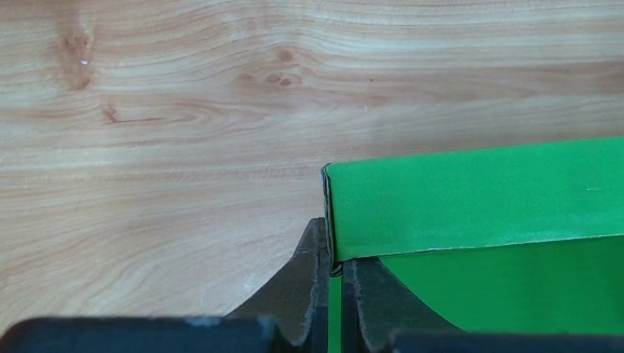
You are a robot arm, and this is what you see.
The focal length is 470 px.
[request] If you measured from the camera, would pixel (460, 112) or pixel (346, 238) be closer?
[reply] pixel (346, 238)
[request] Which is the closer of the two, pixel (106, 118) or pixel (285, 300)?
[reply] pixel (285, 300)
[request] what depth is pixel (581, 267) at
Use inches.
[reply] approximately 6.6 inches
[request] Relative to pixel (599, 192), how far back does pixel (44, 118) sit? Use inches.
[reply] approximately 4.1 inches
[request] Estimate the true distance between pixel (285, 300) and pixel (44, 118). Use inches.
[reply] approximately 6.7 inches
